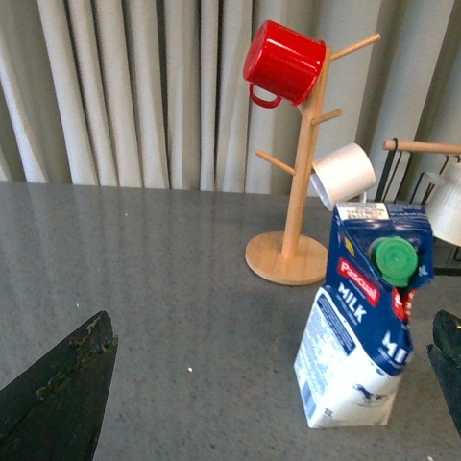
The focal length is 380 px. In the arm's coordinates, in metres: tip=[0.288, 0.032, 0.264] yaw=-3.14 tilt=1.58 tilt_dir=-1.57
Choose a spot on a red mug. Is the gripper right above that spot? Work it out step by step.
Red mug: at (281, 62)
Spot straight below the gripper: below the image
Gap right in the image ≈ 0.042 m
Gap up in the image ≈ 0.350 m
Image right, in the arm's axes = (cos(yaw), sin(yaw)) = (cos(-3.14), sin(-3.14)) = (-1.000, -0.002)
Image up, in the arm's axes = (-sin(yaw), cos(yaw)) = (0.002, -1.000)
Move = gap right * image right + gap up * image up = 0.042 * (-1.000, -0.002) + 0.350 * (0.002, -1.000) = (-0.041, -0.350) m
Goal = tip + move = (0.288, 0.032) + (-0.041, -0.350) = (0.247, -0.318) m
Distance to move = sqrt((-0.041)^2 + (-0.350)^2) = 0.352 m
Lined up (within 0.02 m)? 0.352 >= 0.02, so no
